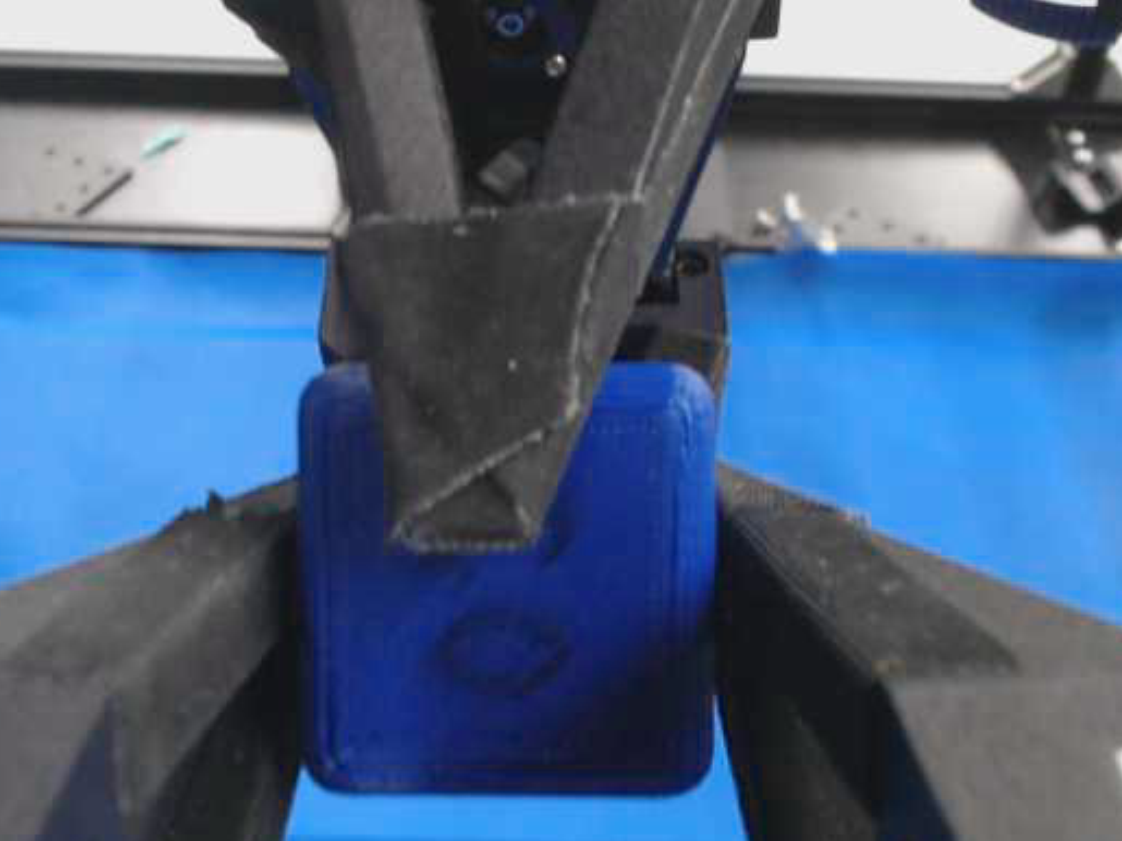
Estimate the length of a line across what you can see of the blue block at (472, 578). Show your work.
Physical size ≈ 4.0 cm
Endpoints: (299, 578), (713, 578)
Apparent size = 713 - 299 = 414 px
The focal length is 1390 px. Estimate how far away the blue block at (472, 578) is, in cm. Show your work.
Distance from the camera = focal length · physical size / apparent size = 1390 · 4.0 / 414 = 13.4 cm
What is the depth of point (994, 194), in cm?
75.8
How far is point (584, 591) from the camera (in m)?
0.136
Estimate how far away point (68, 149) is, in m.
0.770
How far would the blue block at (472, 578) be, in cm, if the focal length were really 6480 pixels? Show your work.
Distance from the camera = focal length · physical size / apparent size = 6480 · 4.0 / 414 = 62.6 cm
